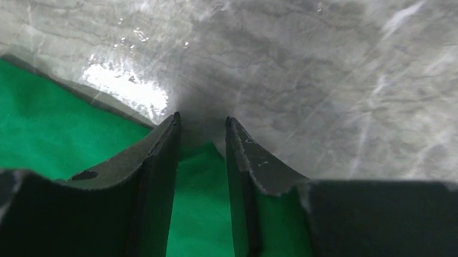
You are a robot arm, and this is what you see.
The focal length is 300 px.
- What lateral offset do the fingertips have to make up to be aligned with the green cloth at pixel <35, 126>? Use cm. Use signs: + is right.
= -7.7
